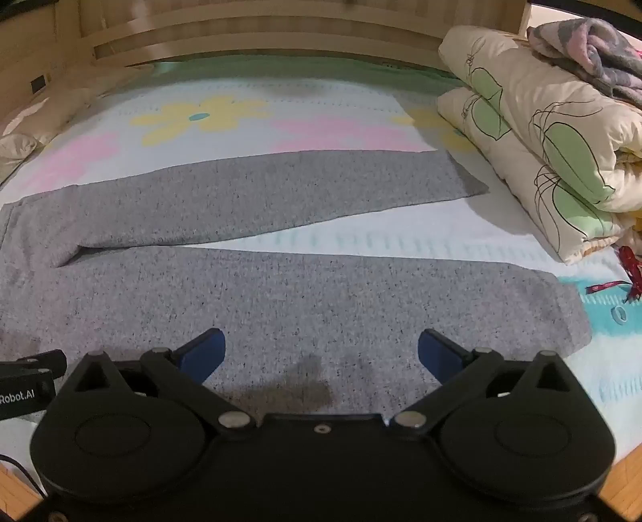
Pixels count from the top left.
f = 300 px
### how far away is the point at <429, 69> from the camera in this shot
939 millimeters

### Identify whichever of the point at <268, 405> and the point at <436, 201> lies farther from the camera.
the point at <436, 201>

### Of the point at <379, 254> and the point at <419, 413>, is the latter farther from the camera? Return a boolean.
false

### What distance is the point at <240, 392> from the camera at?
202 millimeters

### Say the depth of the point at <82, 255>.
255 millimeters

### Let me check the distance from the point at <429, 69> to the point at <240, 392>.
1257 millimeters

